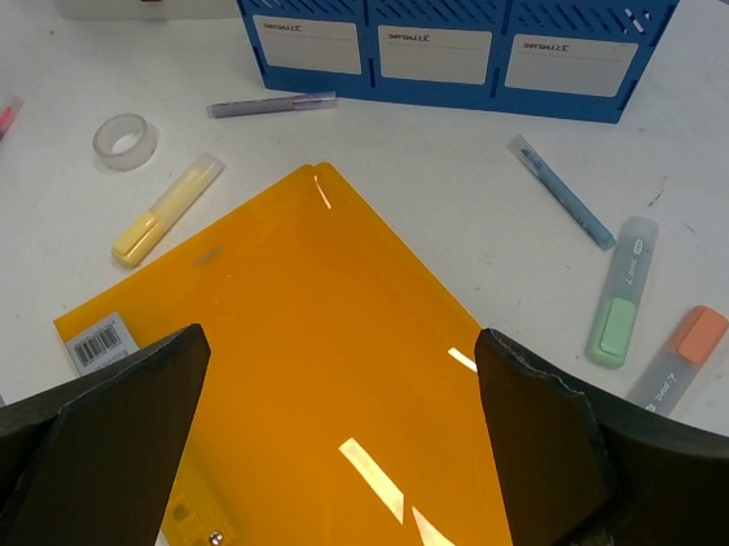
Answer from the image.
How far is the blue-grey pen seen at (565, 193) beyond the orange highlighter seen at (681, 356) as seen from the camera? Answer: 2.8 in
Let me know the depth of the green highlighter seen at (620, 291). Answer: 13.7 in
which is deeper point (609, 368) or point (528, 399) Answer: point (609, 368)
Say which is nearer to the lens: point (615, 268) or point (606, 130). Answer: point (615, 268)
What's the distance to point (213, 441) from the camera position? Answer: 13.1 in
